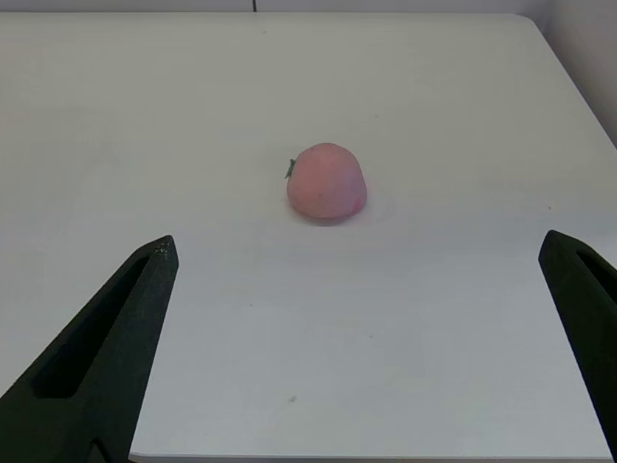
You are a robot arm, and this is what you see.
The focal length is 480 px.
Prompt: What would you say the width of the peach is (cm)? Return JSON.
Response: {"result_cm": 6.7}

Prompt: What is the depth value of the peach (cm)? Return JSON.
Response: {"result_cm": 38.8}

